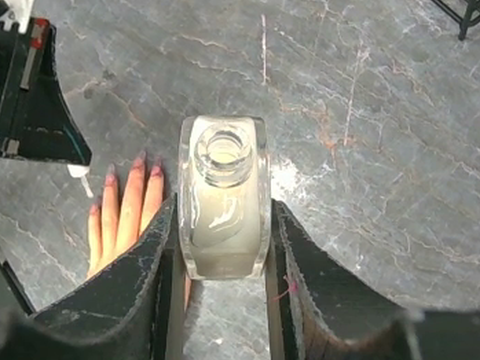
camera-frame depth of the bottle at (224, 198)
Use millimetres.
125 millimetres

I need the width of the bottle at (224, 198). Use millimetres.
22 millimetres

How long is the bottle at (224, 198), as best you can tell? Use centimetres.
3.9 centimetres

